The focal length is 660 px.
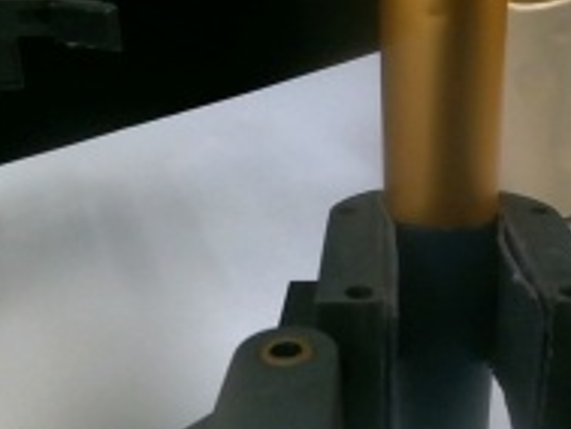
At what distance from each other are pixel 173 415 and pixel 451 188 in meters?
0.214

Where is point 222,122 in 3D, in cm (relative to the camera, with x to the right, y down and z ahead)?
(-4.7, -7.2, 52.2)

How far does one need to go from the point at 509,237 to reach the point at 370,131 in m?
0.370

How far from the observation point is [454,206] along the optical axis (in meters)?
0.076

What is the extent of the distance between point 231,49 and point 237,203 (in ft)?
1.608

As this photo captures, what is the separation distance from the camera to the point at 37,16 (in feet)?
1.181

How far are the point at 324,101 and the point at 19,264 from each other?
0.240 m

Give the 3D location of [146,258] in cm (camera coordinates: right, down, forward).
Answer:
(-7.3, 2.4, 37.0)

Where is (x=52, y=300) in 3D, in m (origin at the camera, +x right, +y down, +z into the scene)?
(-0.118, 0.044, 0.359)

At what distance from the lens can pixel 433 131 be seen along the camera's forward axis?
0.244ft

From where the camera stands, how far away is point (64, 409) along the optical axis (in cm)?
28.4

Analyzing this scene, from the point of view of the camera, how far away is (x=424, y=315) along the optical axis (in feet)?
0.259

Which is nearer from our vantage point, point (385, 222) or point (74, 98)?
point (385, 222)

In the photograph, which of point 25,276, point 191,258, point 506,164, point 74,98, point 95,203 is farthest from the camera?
point 74,98

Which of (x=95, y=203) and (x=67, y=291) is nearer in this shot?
(x=67, y=291)

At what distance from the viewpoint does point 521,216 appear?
80 millimetres

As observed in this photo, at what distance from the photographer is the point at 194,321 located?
311mm

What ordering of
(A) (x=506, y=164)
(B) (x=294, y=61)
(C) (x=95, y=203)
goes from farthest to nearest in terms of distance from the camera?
1. (B) (x=294, y=61)
2. (C) (x=95, y=203)
3. (A) (x=506, y=164)

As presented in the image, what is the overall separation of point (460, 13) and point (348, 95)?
0.441 metres

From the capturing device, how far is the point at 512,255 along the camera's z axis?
0.075m

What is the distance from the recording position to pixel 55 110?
820 millimetres

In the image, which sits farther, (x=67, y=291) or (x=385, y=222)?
(x=67, y=291)
